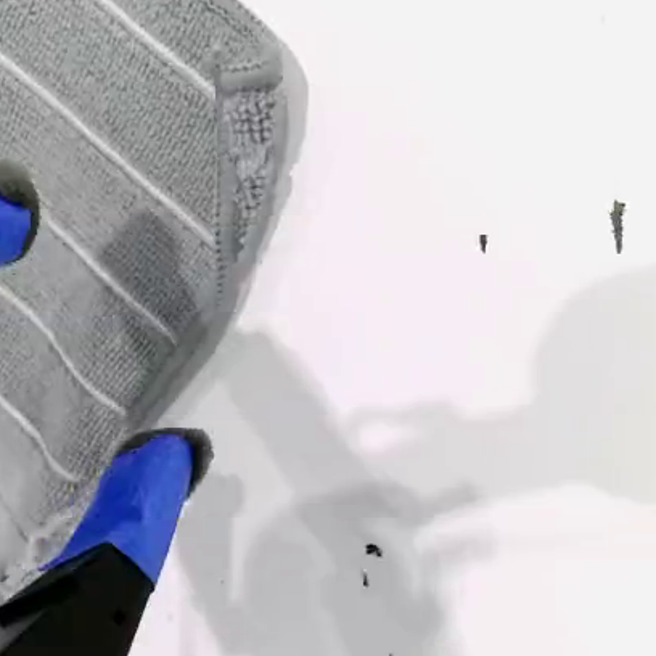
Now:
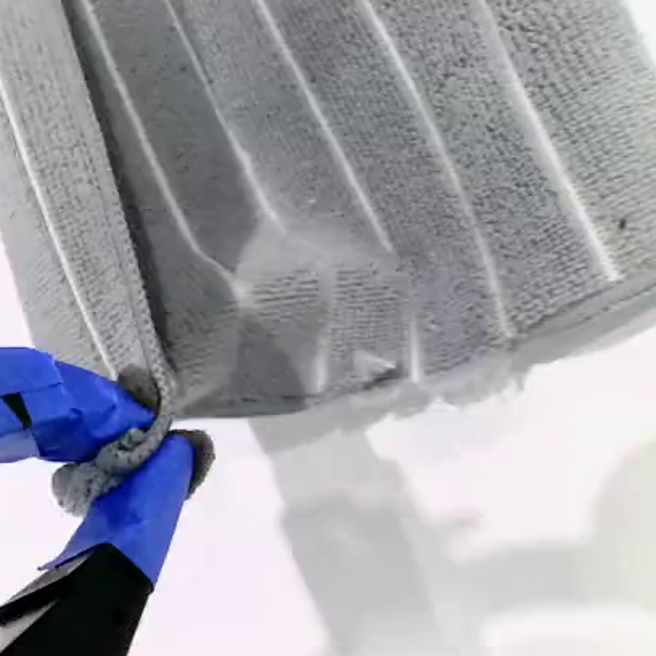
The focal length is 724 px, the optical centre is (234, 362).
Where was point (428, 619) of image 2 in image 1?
out of view
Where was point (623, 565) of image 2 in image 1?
out of view
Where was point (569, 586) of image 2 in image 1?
out of view
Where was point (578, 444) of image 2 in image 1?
out of view
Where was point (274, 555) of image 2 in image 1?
out of view
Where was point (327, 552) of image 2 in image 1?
out of view
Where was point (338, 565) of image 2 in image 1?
out of view
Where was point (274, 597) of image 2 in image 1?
out of view
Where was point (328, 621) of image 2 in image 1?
out of view
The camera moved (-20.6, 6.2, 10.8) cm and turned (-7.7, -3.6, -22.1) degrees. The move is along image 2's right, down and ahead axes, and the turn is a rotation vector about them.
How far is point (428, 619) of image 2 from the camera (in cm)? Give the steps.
In image 1: out of view, so can't triangulate
Depth by eye ≈ 21.8 cm
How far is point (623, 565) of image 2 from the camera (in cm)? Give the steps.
In image 1: out of view, so can't triangulate
Depth by eye ≈ 18.5 cm
